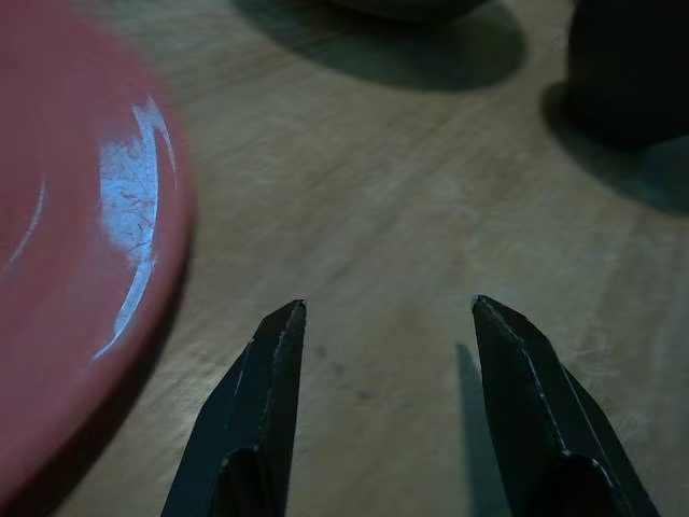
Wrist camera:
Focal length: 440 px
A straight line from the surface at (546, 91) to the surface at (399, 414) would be 17 cm long.
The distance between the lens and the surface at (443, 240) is 14 cm.
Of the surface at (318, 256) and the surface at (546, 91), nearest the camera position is the surface at (318, 256).
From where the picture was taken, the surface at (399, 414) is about 11 cm away.
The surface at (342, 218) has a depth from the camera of 14 cm.
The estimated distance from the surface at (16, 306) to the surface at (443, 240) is 11 cm.
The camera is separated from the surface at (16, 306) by 9 cm.
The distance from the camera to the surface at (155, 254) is 10 cm.
